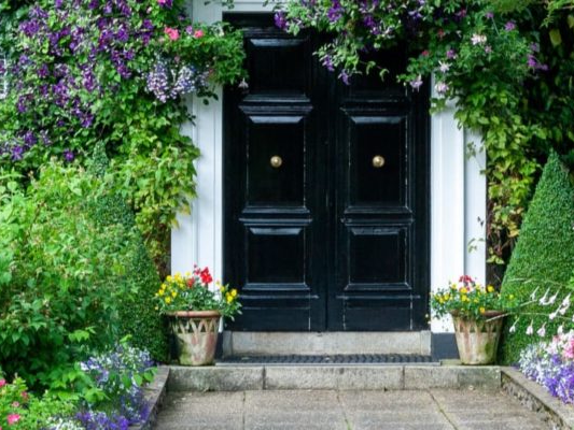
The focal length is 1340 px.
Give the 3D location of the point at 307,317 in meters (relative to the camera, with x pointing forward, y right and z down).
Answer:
(8.50, 0.13, 0.65)

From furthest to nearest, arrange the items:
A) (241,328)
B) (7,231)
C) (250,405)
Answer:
(241,328), (250,405), (7,231)

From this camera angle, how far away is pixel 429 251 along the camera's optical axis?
332 inches

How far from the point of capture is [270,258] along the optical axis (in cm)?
849

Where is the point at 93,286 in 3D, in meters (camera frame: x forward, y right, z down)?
(5.22, -0.75, 0.28)

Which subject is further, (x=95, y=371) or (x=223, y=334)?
(x=223, y=334)

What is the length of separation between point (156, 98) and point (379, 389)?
87.2 inches

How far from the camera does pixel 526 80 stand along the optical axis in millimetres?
8549

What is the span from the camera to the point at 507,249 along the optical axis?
843 centimetres

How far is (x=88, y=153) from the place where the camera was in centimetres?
842

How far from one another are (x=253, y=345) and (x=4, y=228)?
3.45 m

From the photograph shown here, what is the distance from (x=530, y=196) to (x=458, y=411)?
185 cm

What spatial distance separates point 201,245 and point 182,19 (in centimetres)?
141

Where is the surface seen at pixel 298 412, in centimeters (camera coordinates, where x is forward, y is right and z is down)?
(695, 6, 103)

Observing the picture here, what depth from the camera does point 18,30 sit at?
28.2 ft

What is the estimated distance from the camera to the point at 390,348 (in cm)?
844

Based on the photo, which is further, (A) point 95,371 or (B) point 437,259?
(B) point 437,259

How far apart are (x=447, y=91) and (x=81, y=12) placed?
2.29 m

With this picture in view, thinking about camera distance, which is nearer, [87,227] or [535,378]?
[87,227]

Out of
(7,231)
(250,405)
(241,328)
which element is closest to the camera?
(7,231)

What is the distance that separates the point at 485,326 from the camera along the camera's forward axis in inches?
313

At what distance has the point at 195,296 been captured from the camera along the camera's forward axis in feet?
26.4

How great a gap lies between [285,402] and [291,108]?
2026 millimetres
